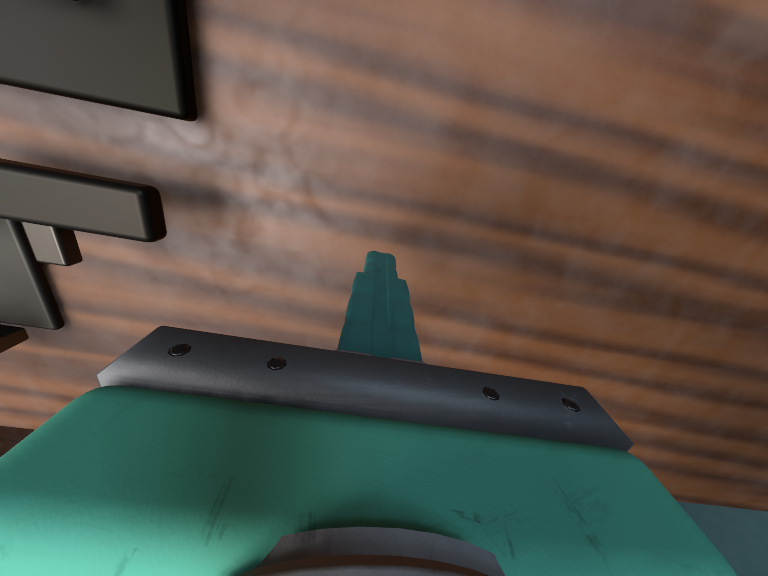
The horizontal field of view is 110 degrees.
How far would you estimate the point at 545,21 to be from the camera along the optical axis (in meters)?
0.192

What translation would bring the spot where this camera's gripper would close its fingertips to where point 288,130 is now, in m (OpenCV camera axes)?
(-0.075, -0.113, 0.014)

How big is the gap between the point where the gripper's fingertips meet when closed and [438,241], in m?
0.083

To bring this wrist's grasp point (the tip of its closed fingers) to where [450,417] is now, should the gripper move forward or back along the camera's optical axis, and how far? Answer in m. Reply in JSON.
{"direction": "back", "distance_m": 0.143}

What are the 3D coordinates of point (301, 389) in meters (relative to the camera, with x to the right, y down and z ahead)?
(-0.020, 0.024, 0.064)

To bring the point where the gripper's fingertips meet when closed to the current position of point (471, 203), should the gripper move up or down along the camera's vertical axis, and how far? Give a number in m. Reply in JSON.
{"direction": "up", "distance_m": 0.061}

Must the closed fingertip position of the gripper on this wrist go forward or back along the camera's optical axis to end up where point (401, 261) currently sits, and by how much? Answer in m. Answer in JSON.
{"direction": "forward", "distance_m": 0.063}

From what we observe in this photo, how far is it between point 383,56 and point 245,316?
0.273 meters

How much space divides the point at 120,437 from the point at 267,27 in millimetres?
262

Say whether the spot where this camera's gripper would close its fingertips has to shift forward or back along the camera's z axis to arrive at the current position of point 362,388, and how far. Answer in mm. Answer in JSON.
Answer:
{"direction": "back", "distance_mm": 140}

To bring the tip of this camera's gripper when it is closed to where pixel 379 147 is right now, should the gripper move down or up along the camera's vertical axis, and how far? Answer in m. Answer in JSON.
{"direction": "up", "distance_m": 0.102}

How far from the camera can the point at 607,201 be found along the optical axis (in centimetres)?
24.5

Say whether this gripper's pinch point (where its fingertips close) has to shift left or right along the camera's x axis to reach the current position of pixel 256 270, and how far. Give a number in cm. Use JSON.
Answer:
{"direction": "left", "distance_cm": 12.6}

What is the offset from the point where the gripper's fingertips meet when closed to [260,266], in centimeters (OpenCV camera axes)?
(-12.1, -0.5, 6.5)

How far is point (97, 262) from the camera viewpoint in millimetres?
271

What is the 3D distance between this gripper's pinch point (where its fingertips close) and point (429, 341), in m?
0.143

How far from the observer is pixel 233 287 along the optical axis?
283mm

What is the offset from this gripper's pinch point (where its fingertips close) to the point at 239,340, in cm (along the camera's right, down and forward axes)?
(-3.6, 3.1, -13.3)

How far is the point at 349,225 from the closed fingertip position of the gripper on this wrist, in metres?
0.070

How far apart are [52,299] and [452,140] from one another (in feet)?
1.419
